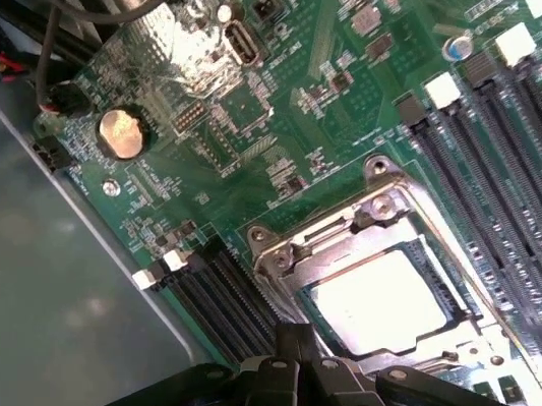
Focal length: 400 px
Question: I'd like the distance from the camera to pixel x=500, y=178. [inches] Return JSON.
Answer: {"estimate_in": 5.3}

Question: Tell me how much more distant pixel x=173, y=92 is than pixel x=279, y=365. [inches] Return JSON.
Answer: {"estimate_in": 1.8}

Question: Which of pixel x=446, y=222 and pixel x=251, y=350 is the camera farther from? Return JSON.
Answer: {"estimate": "pixel x=251, y=350"}

Question: Give me the depth of pixel x=287, y=146. [inches] Return JSON.
Answer: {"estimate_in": 6.0}

Question: the depth at pixel x=67, y=393? [inches] Return JSON.
Answer: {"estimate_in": 5.4}

Question: So how far is pixel x=287, y=146 from pixel x=251, y=350? [inches] Return JSON.
Answer: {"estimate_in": 3.9}

